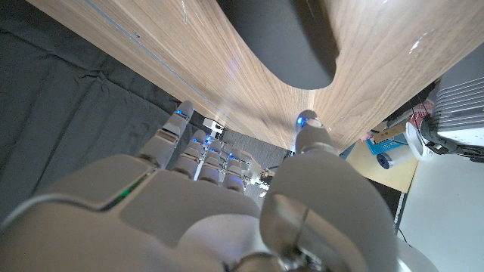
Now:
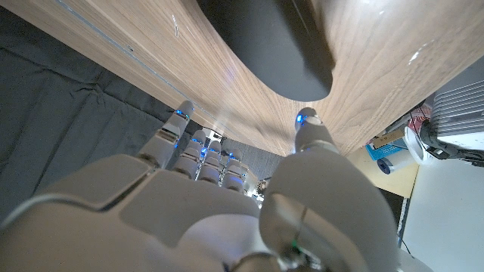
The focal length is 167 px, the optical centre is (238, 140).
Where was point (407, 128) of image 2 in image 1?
[408, 124]
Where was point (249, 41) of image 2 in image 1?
[258, 28]
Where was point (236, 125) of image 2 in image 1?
[238, 116]
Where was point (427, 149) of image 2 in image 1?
[427, 143]
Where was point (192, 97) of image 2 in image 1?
[196, 86]
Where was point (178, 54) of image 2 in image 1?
[184, 41]
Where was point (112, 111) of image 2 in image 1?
[116, 99]
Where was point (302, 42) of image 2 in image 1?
[309, 29]
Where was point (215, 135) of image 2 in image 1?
[217, 126]
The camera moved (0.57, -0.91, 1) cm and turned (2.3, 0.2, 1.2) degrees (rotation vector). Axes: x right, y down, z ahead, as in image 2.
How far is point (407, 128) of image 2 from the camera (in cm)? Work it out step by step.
In image 1: (408, 124)
Lens distortion: small
Without the rotation = (408, 124) rotated by (-2.3, -0.2, -1.2) degrees = (406, 127)
Parallax in x = 406 − 407 = -1 px, too small to triangulate
Depth ≈ 111.6 cm
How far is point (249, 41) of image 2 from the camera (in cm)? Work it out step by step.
In image 1: (258, 28)
Lens distortion: small, but non-square pixels can throw off triangulation
Depth ≈ 13.8 cm
